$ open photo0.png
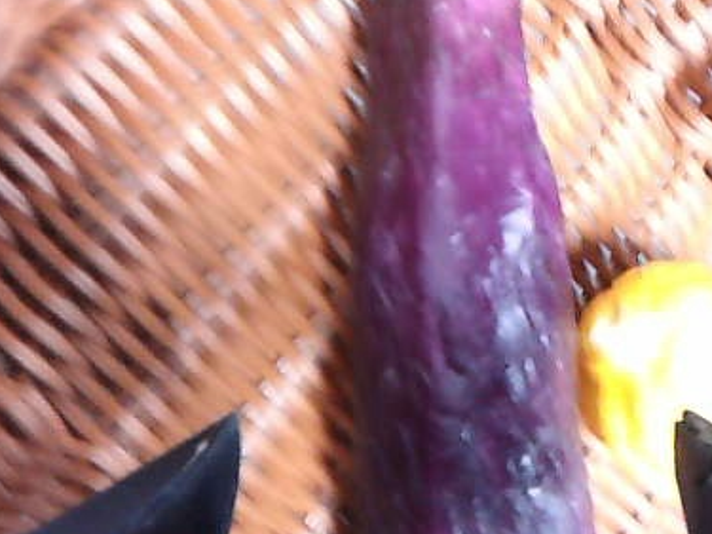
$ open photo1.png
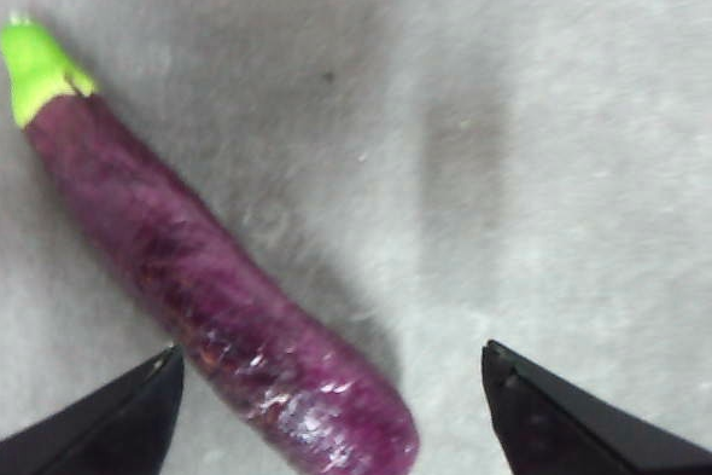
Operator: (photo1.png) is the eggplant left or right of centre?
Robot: left
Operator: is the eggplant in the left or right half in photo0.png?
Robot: right
